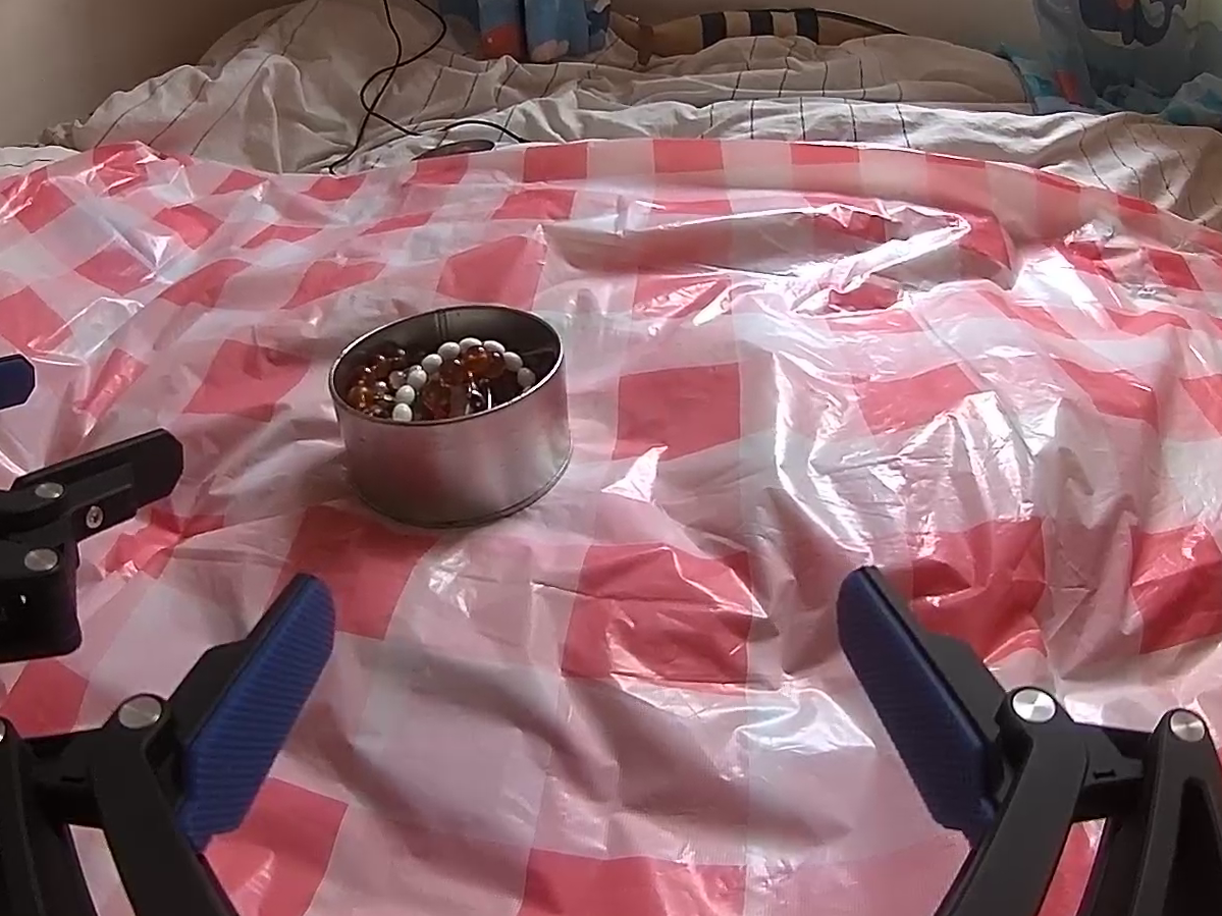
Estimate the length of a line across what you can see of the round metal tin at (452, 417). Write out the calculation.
True size ≈ 9.0 cm
Endpoints: (343, 441), (565, 394)
Size in pixels = √((565 - 343)² + (441 - 394)²) = 227 px
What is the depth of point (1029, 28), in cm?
71.7
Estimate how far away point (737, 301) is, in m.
0.345
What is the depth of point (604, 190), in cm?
46.4
